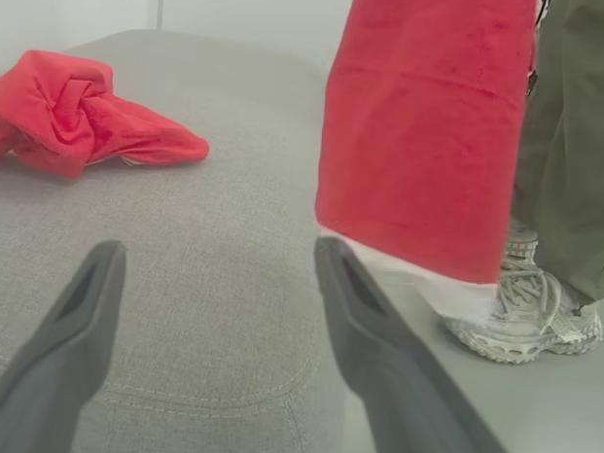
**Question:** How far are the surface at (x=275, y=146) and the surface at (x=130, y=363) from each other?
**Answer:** 327 mm

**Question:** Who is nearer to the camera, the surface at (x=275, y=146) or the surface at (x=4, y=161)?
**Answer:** the surface at (x=4, y=161)

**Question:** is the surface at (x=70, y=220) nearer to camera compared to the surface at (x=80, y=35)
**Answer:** yes

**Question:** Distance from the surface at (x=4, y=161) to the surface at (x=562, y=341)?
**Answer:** 877 mm

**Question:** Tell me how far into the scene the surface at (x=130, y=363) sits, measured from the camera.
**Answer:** 277 mm

